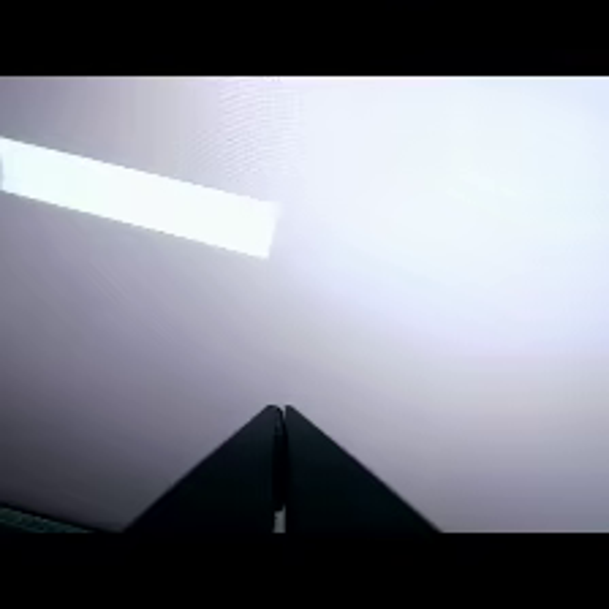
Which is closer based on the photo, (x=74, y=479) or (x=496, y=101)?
(x=496, y=101)

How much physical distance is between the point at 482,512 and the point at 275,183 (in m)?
0.221

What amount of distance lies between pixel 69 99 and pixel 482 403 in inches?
11.03

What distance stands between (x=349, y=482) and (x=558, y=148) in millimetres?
251

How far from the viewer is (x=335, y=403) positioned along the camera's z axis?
359 millimetres

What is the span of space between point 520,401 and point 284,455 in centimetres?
23.2

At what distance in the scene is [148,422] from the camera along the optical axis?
38.9 cm

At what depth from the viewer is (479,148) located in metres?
0.306

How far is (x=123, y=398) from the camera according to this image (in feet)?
1.272

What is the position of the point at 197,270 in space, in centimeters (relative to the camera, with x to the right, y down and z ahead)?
(-3.8, -3.9, 35.3)

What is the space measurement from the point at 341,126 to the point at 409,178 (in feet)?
0.142

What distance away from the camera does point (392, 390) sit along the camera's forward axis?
350 millimetres

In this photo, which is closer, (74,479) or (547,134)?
(547,134)

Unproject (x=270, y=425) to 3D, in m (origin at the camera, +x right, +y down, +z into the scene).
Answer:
(0.001, 0.021, 0.149)

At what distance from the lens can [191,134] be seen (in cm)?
33.2

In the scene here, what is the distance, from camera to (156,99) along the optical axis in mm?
330

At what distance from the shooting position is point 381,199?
322 mm

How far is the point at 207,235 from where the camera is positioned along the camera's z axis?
34.6 centimetres

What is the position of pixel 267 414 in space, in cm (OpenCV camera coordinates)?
(0.1, 1.9, 15.8)

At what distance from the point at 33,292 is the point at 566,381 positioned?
0.308 meters
